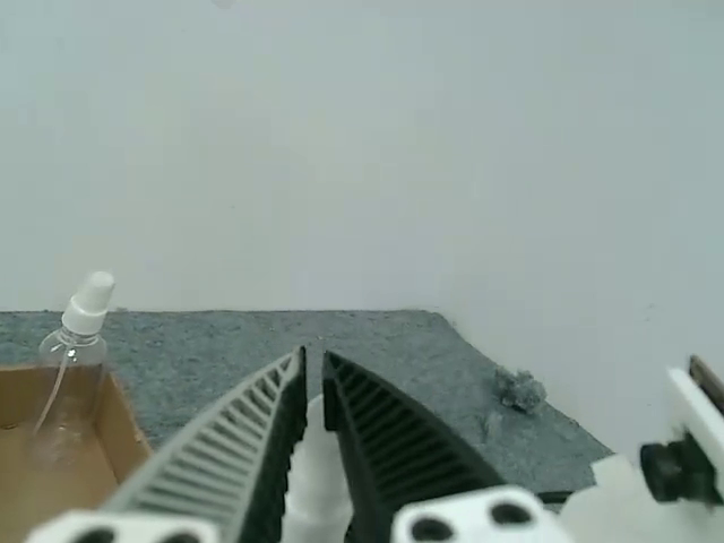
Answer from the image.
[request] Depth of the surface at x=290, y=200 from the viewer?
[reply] roughly 649 mm
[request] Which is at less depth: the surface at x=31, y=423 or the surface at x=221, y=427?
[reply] the surface at x=221, y=427
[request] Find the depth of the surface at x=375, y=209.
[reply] roughly 733 mm
